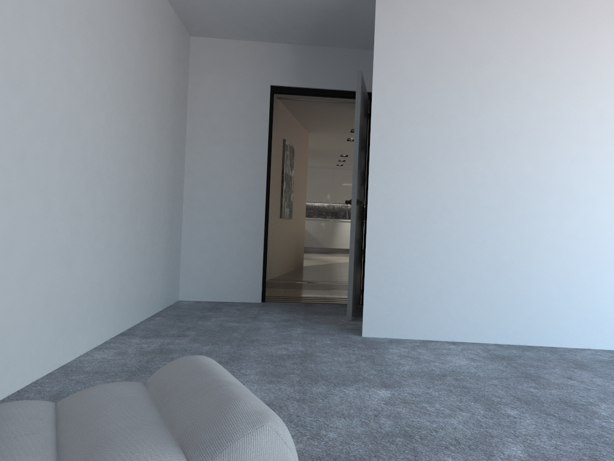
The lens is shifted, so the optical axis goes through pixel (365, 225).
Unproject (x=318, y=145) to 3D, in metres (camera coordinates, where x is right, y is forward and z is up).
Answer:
(-0.99, 11.34, 1.71)

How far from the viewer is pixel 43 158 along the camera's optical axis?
2.37 m

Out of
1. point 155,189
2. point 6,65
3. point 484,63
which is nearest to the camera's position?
point 6,65

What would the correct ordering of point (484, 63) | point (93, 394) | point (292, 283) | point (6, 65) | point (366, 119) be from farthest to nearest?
point (292, 283) → point (366, 119) → point (484, 63) → point (6, 65) → point (93, 394)

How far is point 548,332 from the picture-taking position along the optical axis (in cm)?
360

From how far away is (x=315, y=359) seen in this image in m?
2.98

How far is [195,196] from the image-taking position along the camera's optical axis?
5.00 metres

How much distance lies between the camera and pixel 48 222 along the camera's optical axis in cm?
244

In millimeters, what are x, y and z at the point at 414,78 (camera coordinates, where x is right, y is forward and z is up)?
(345, 3660, 1014)

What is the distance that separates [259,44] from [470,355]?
3.53 m

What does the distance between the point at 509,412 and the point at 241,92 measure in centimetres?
393

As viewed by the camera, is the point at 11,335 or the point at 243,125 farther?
the point at 243,125

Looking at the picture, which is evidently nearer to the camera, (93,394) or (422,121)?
(93,394)

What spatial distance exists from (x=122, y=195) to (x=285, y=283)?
3.62 metres

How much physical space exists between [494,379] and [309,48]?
367cm

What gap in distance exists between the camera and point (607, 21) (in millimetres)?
3593

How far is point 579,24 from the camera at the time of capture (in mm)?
3603

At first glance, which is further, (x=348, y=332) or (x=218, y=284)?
(x=218, y=284)

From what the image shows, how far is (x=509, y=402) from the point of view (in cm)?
236

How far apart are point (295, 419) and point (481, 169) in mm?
2226

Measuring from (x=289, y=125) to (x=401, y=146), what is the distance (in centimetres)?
479

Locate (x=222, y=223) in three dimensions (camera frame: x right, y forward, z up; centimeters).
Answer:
(-135, 502, 2)

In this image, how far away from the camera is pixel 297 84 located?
5.10m
